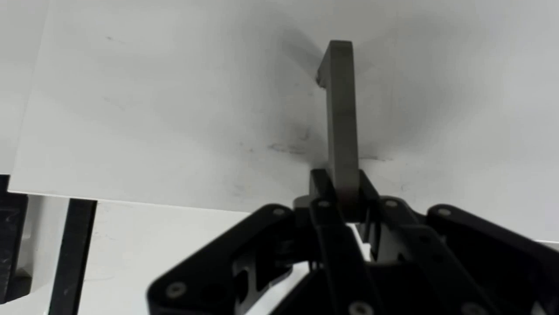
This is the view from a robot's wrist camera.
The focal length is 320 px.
Nearer to camera: the point at (218, 259), or the point at (513, 110)?
The point at (218, 259) is nearer the lens.
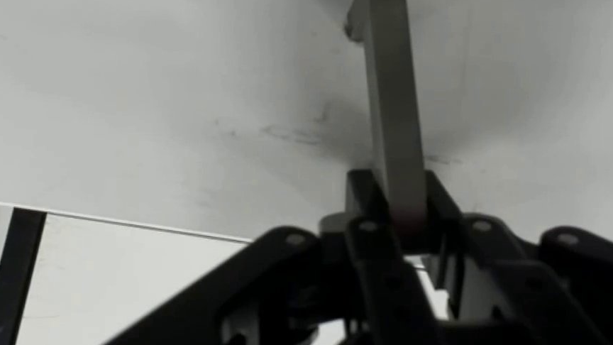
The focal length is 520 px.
Nearer to camera: the point at (45, 314), or the point at (260, 339)?
The point at (260, 339) is nearer the lens.
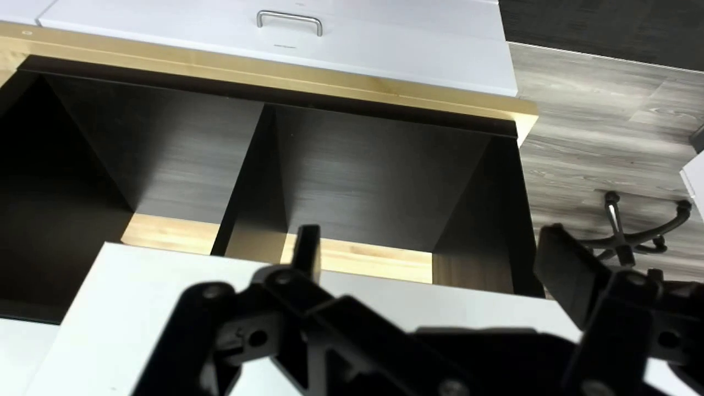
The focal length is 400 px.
Nearer to camera: the point at (467, 104), or the point at (501, 312)?
The point at (501, 312) is nearer the lens.
